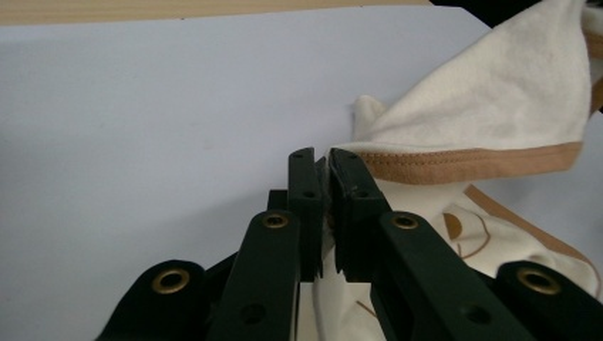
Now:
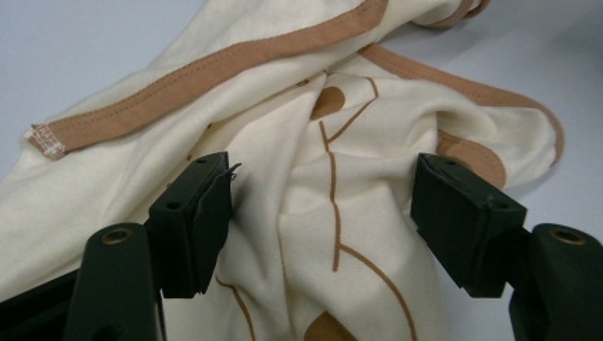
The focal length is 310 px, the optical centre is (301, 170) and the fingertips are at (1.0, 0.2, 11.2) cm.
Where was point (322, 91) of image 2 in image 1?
[444, 215]
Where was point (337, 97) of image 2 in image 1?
[454, 223]
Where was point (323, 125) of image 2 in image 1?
[460, 247]
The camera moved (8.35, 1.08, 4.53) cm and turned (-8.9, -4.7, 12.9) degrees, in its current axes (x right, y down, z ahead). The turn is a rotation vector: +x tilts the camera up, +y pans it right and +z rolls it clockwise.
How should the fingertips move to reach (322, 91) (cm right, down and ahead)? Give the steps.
Same point in image 1: (444, 215)
Lens distortion: small
Without the rotation = (444, 215) rotated by (8.9, 4.7, -12.9) degrees = (477, 131)
Disparity in x = 477 - 322 = 155 px
Pixels from centre = 477 - 301 = 176 px
Depth = (focal length * move right - pixels from centre * move ahead) / disparity = (310 * 8.35 - 176 * 4.53) / 155 = (2588.5 - 797.28) / 155 = 1791.22 / 155 = 11.6 cm
Right of the camera = (x - centre x) * depth / focal length = (322 - 301) * 11.6 / 310 = 0.8 cm
Down from the camera = (y - centre y) * depth / focal length = (91 - 170) * 11.6 / 310 = -3.0 cm
From the fingertips = (right, down, depth) - fingertips = (0.8, -3.0, 11.6) - (1.0, 0.2, 11.2) = (-0.2, -3.2, 0.4) cm
Would closing now pinch that exact spot? no
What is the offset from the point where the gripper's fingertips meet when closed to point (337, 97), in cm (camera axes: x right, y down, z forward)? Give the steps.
Same point in image 1: (454, 223)
Lens distortion: small
Without the rotation = (454, 223) rotated by (8.9, 4.7, -12.9) degrees = (489, 136)
Disparity in x = 489 - 337 = 152 px
Pixels from centre = 489 - 301 = 188 px
Depth = (focal length * move right - pixels from centre * move ahead) / disparity = (310 * 8.35 - 188 * 4.53) / 152 = (2588.5 - 851.64) / 152 = 1736.86 / 152 = 11.4 cm
Right of the camera = (x - centre x) * depth / focal length = (337 - 301) * 11.4 / 310 = 1.3 cm
Down from the camera = (y - centre y) * depth / focal length = (97 - 170) * 11.4 / 310 = -2.7 cm
From the fingertips = (right, down, depth) - fingertips = (1.3, -2.7, 11.4) - (1.0, 0.2, 11.2) = (0.3, -2.9, 0.2) cm
Would closing now pinch that exact spot? no
